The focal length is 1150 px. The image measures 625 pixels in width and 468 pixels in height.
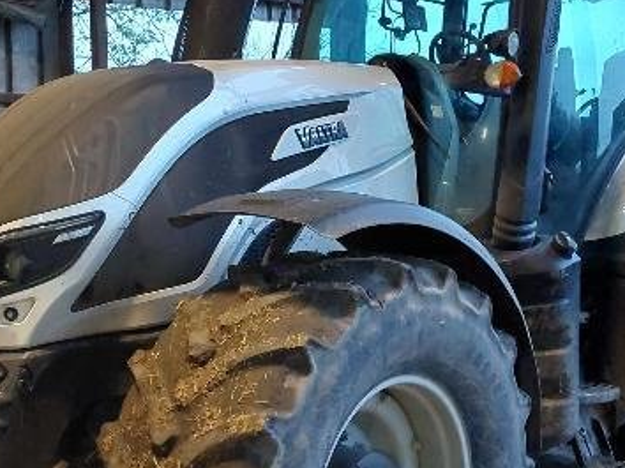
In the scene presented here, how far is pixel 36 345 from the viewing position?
260 cm

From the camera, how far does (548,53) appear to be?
11.9 ft

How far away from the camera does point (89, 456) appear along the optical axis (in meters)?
2.71

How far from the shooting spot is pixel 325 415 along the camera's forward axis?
232 cm

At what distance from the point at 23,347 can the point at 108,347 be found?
22 centimetres

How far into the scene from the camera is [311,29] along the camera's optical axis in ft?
13.8

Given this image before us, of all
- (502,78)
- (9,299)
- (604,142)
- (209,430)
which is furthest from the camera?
(604,142)

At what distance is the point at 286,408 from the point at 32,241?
2.61 ft

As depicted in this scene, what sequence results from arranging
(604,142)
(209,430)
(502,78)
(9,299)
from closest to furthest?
(209,430)
(9,299)
(502,78)
(604,142)

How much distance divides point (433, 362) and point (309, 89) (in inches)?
36.1

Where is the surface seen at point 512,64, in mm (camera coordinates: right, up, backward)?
(589, 495, -3435)

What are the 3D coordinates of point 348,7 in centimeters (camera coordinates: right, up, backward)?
(13, 80, -419)

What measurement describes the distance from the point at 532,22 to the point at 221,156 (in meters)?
1.24

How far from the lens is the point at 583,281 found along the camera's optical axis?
13.3ft

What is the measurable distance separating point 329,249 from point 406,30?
3.79ft

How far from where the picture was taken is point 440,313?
2670 mm

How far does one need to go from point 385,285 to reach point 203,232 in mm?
555

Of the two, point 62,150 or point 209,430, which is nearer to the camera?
point 209,430

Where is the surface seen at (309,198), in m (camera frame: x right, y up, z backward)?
(-0.01, 0.08, -2.63)

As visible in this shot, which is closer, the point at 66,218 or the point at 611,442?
the point at 66,218

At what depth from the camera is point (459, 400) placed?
2790 millimetres

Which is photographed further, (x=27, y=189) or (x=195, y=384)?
(x=27, y=189)

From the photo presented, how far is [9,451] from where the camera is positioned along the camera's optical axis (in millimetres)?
2555
